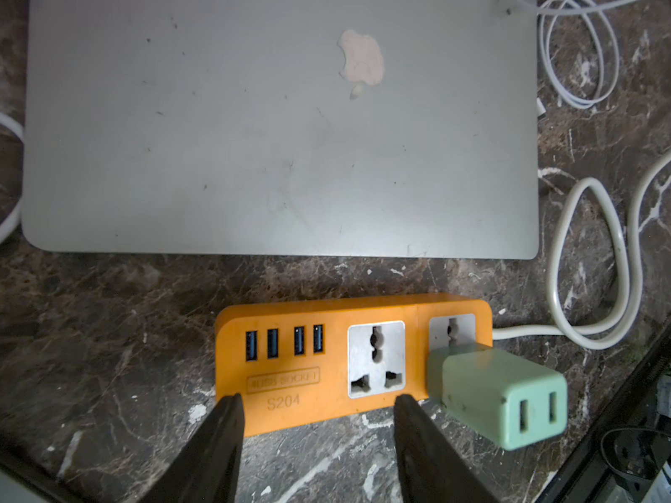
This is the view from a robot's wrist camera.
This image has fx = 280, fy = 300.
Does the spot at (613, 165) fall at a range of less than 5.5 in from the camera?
No
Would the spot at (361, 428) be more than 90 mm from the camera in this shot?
Yes
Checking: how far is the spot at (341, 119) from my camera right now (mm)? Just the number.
158
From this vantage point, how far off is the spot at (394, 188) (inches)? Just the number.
6.8
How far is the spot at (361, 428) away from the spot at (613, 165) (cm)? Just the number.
32.6
